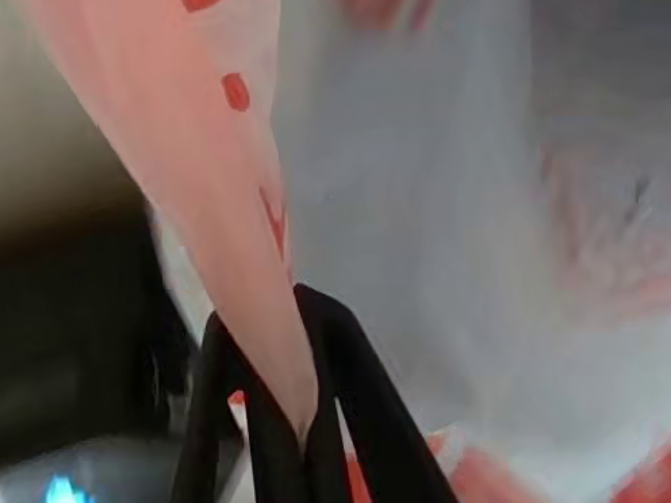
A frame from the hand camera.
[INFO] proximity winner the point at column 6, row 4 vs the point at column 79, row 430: point at column 79, row 430
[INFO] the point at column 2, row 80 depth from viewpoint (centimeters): 51.7
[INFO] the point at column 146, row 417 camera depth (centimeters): 37.8
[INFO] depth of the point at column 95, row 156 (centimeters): 57.1
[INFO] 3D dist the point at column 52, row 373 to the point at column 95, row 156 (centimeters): 20.5
